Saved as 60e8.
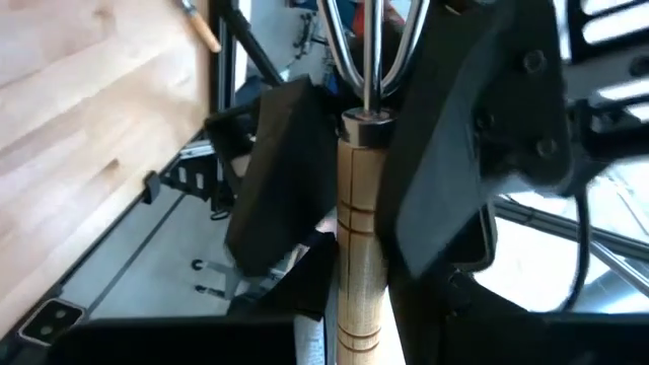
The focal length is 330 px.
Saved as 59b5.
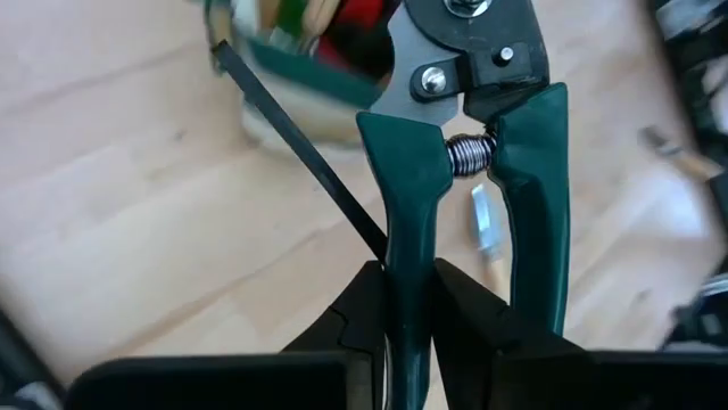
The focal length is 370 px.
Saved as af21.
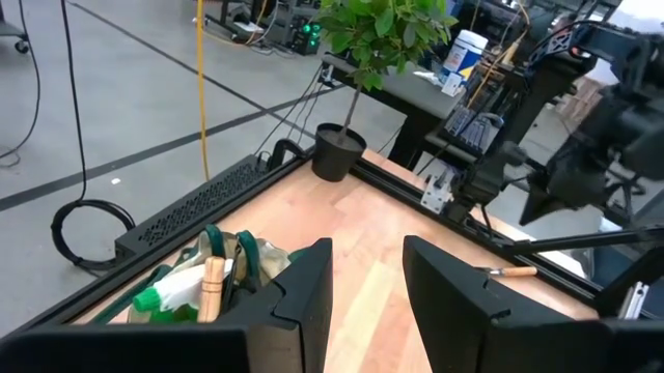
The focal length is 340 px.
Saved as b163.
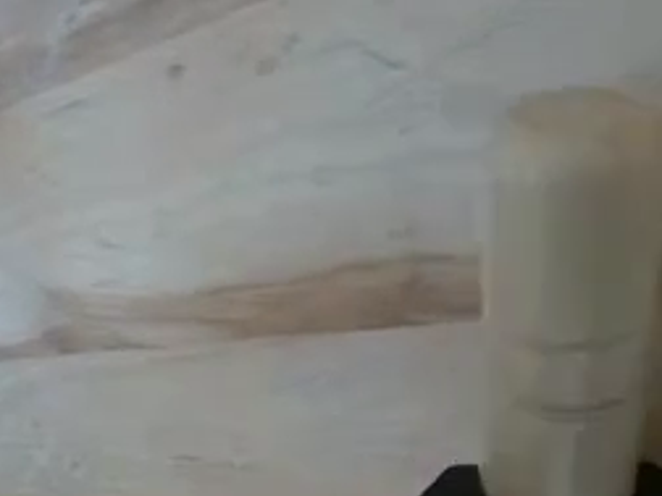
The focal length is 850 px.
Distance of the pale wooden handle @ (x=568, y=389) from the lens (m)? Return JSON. {"estimate_m": 0.085}
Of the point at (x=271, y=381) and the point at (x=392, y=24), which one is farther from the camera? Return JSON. {"estimate": "point at (x=271, y=381)"}
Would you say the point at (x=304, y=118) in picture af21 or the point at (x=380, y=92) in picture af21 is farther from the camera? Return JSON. {"estimate": "point at (x=304, y=118) in picture af21"}
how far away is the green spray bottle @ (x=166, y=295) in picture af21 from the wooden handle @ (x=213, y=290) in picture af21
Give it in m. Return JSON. {"estimate_m": 0.035}
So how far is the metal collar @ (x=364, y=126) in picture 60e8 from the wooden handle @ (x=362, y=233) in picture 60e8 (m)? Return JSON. {"estimate_m": 0.028}
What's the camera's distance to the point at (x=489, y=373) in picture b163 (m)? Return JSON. {"estimate_m": 0.092}
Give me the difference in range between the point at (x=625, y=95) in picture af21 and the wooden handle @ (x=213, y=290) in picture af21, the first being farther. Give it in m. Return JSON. {"estimate_m": 0.111}
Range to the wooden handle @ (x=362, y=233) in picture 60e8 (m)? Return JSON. {"estimate_m": 0.086}
